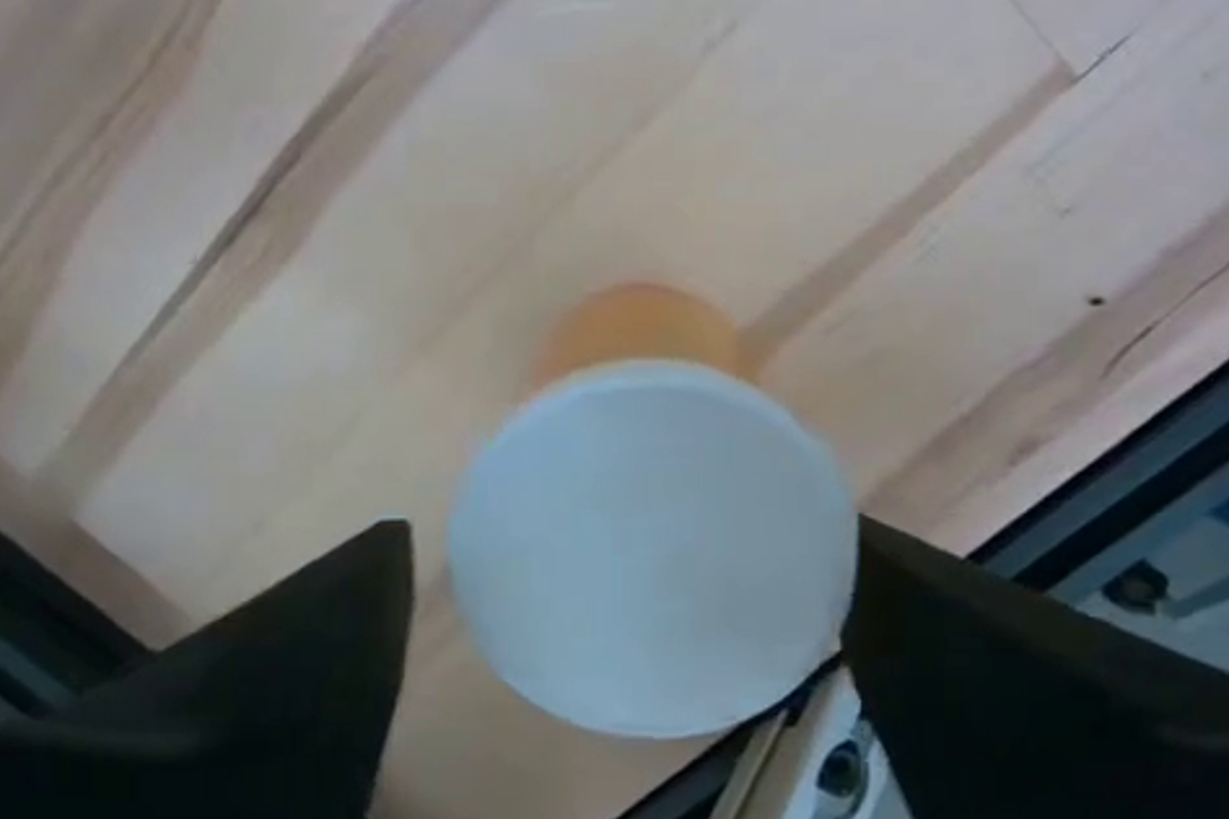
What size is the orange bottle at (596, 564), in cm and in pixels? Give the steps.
Physical size ≈ 4.1 cm
Edges: (480, 653), (792, 417)
Size in pixels = √((792 − 480)² + (653 − 417)²) = 391 px
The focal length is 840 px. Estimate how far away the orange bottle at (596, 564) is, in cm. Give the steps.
Distance from the camera = focal length × physical size / size in pixels = 840 × 4.1 / 391 = 8.8 cm
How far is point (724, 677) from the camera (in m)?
0.088
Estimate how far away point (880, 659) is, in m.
0.090
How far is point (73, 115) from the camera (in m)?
0.147
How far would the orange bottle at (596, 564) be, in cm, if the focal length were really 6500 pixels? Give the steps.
Distance from the camera = focal length × physical size / size in pixels = 6500 × 4.1 / 391 = 68.2 cm
